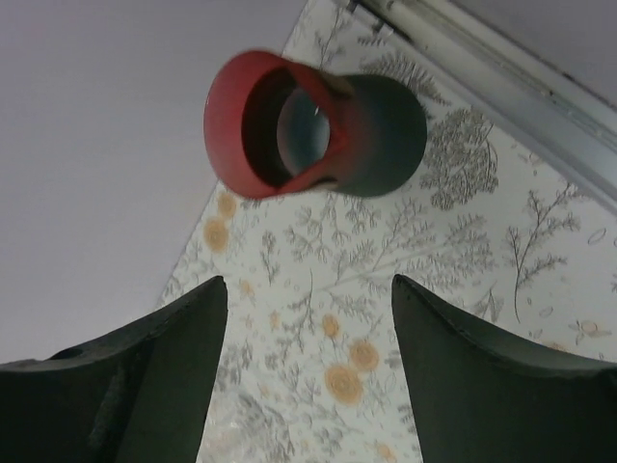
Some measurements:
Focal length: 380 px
Question: What's the additional depth of point (94, 172) compared with point (138, 390)? Measure in cm.
Answer: 21.5 cm

Question: What is the depth value of point (412, 261)? Measure in cm.
Answer: 28.8 cm

Question: Estimate the camera's range to point (403, 177). Measure in cm.
Answer: 26.9 cm

Question: I want to know how far point (487, 123) is from point (238, 23). Measure in cm.
Answer: 19.1 cm

Question: Compared with point (238, 23), is point (444, 348) farther from the camera? Answer yes or no.
Answer: no

